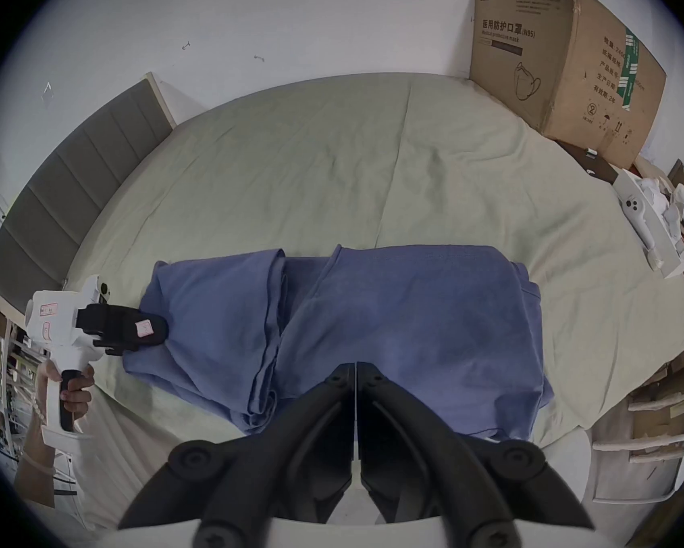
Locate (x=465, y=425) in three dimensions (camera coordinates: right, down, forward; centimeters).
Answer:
(9.4, 11.8, 13.5)

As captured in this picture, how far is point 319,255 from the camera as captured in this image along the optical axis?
24.9 centimetres

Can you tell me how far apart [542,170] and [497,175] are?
131 millimetres

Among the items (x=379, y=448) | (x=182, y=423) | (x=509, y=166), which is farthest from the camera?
(x=509, y=166)

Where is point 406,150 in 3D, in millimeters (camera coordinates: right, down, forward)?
(107, -206, 337)

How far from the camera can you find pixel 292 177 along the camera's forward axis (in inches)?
13.18

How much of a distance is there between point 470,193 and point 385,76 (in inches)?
30.38

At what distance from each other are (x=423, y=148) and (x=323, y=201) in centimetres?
20.6

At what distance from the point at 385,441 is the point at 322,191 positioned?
0.982ft

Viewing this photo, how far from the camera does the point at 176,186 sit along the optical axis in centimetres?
41.1

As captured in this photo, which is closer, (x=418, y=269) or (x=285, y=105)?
(x=418, y=269)

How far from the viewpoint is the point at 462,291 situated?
17.9 centimetres

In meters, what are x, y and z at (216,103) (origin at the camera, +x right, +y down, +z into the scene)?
(-0.642, -0.844, 0.830)

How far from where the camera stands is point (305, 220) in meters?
0.280

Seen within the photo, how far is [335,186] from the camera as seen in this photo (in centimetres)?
30.7

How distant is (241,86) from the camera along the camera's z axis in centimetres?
77.4

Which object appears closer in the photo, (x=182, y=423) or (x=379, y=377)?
(x=379, y=377)

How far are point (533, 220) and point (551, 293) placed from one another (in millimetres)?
114

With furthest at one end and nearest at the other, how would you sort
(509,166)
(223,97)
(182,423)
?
(223,97), (509,166), (182,423)

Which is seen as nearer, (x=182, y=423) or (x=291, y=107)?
(x=182, y=423)

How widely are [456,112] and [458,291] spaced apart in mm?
510

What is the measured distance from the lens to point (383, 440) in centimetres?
6.8

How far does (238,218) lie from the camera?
305 millimetres
